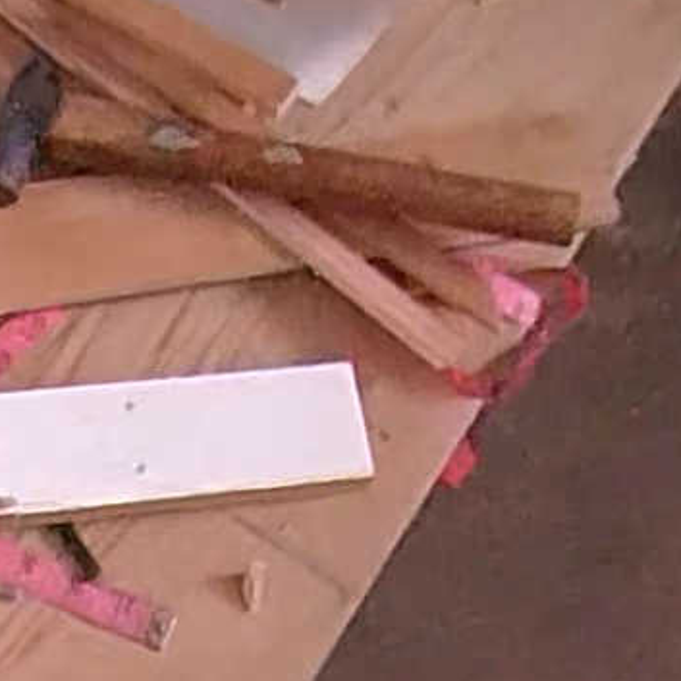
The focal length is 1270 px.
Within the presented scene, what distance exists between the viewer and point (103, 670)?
23.13 inches

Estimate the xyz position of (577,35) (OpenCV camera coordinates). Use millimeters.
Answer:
(132, -172, 722)

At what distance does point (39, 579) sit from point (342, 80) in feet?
1.078

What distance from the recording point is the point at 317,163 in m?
0.669

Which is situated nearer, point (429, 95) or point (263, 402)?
point (263, 402)

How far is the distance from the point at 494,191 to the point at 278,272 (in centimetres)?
12.0

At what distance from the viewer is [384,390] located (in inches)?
26.15

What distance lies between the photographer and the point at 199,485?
0.613m

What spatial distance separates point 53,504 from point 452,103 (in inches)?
12.67

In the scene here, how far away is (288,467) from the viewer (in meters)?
0.620

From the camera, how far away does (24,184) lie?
2.164 feet

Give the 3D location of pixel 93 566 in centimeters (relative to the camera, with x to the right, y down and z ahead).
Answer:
(-11.9, 10.8, 60.4)

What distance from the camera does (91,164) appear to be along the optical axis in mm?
666

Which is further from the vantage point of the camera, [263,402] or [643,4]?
[643,4]

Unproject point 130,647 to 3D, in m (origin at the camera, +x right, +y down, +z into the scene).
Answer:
(-0.099, 0.144, 0.594)

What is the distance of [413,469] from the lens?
649 millimetres

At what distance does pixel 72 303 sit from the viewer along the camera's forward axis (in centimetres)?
65.6

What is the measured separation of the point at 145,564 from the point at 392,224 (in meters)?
0.218

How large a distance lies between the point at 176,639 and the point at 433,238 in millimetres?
244

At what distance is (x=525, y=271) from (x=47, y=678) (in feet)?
1.067

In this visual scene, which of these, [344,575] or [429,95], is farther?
[429,95]
